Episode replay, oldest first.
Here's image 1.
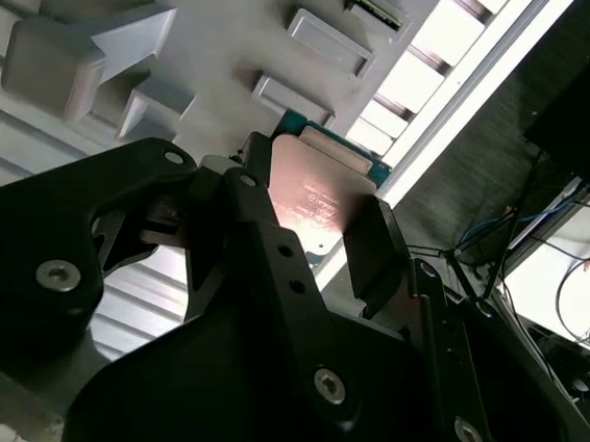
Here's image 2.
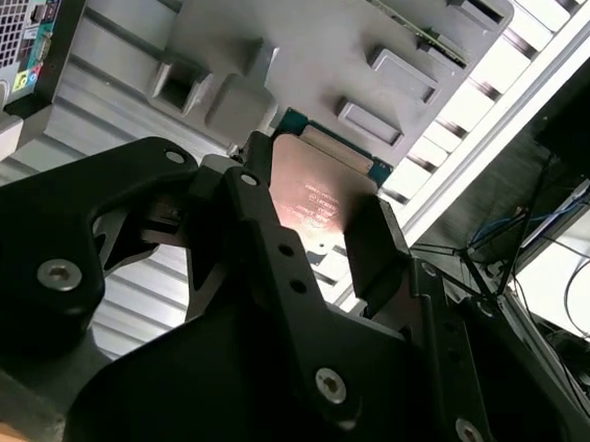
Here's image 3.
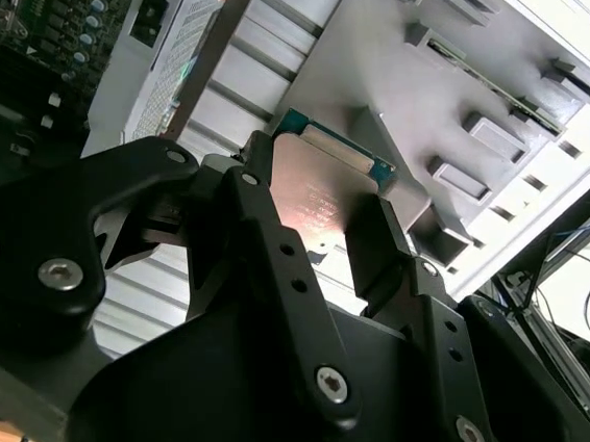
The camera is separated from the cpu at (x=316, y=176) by 6 inches.
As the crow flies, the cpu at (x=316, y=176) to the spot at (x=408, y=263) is 2 inches.
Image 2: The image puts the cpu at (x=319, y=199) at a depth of 6 inches.
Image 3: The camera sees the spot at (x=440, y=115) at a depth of 14 inches.
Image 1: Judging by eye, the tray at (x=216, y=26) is 10 inches from the camera.
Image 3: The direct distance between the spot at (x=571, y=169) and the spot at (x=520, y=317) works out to 35 inches.
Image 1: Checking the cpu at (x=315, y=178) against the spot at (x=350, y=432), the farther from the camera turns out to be the cpu at (x=315, y=178).
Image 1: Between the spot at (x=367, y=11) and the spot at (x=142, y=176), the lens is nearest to the spot at (x=142, y=176).
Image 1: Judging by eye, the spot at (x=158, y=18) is 9 inches from the camera.
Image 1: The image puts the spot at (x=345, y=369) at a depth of 3 inches.
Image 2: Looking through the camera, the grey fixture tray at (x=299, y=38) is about 12 inches away.
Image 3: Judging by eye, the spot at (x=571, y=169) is 15 inches from the camera.
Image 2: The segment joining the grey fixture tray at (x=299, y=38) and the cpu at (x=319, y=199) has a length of 8 inches.
